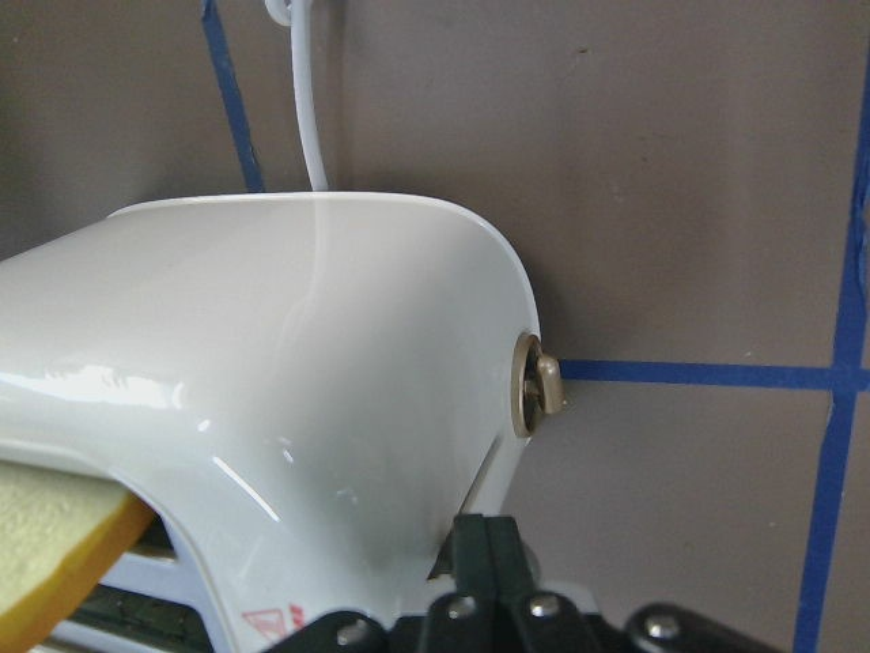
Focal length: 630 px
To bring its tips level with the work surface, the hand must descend 13.1 cm.
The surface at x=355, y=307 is 10.6 cm above the work surface.
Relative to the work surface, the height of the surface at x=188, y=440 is 15.8 cm.
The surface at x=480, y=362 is 7.4 cm above the work surface.
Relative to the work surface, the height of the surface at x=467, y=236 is 3.9 cm.
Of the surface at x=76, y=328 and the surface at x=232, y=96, the surface at x=76, y=328 is higher.
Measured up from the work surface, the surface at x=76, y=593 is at 17.5 cm.
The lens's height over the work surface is 24.1 cm.
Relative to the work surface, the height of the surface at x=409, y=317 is 9.6 cm.
